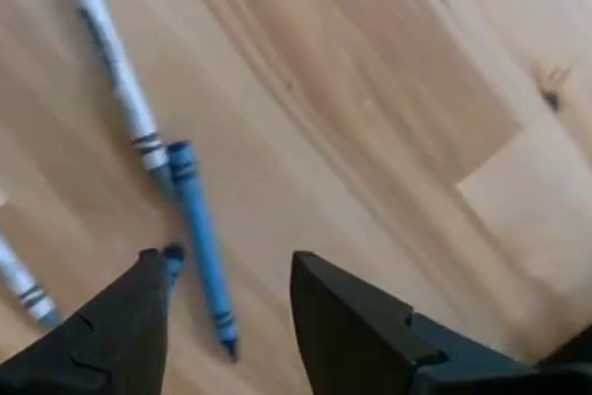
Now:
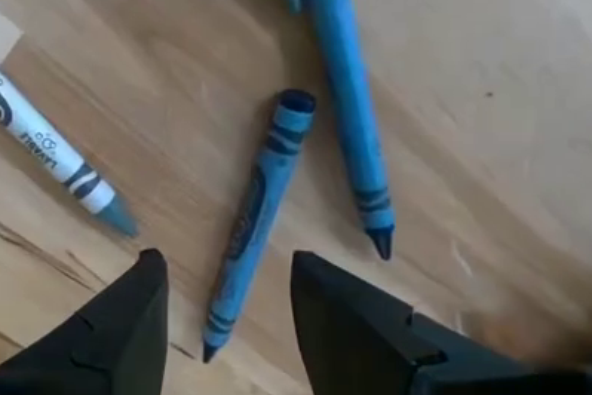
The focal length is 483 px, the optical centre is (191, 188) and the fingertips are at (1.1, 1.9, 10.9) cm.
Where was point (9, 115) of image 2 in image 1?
out of view
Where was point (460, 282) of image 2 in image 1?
[290, 384]
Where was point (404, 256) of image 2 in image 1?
[248, 361]
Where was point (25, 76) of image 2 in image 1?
[4, 226]
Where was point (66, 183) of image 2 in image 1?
[20, 296]
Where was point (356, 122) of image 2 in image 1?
[212, 268]
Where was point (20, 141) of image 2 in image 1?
out of view
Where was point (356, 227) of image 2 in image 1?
[215, 339]
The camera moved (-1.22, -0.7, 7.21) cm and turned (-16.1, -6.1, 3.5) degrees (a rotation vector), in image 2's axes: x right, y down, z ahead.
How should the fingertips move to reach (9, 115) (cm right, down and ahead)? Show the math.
Match in image 1: out of view, so can't triangulate
Estimated depth ≈ 11.6 cm
Right of the camera = (x - centre x) · depth / focal length = (9 - 191) · 11.6 / 483 = -4.4 cm
Down from the camera = (y - centre y) · depth / focal length = (115 - 188) · 11.6 / 483 = -1.8 cm
Offset = (right, down, depth) - fingertips = (-4.4, -1.8, 11.6) - (1.1, 1.9, 10.9) = (-5.5, -3.7, 0.7) cm
Between the fingers? no
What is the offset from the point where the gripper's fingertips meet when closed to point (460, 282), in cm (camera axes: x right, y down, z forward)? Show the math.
Match in image 1: (290, 384)
Lens distortion: small
Corrected for the turn = (290, 384) rotated by (16.1, 6.1, -3.5) degrees = (344, 234)
Disparity in x = 344 - 460 = -116 px
Pixels from centre = 344 - 191 = 153 px
Depth = (focal length · move right - pixels from centre · move ahead) / disparity = (483 · (-1.22) - 153 · 7.21) / (-116) = (-589.26 - 1103.13) / (-116) = -1692.39 / (-116) = 14.6 cm
Right of the camera = (x - centre x) · depth / focal length = (460 - 191) · 14.6 / 483 = 8.1 cm
Down from the camera = (y - centre y) · depth / focal length = (282 - 188) · 14.6 / 483 = 2.8 cm
Offset = (right, down, depth) - fingertips = (8.1, 2.8, 14.6) - (1.1, 1.9, 10.9) = (7.0, 0.9, 3.7) cm
Between the fingers? no
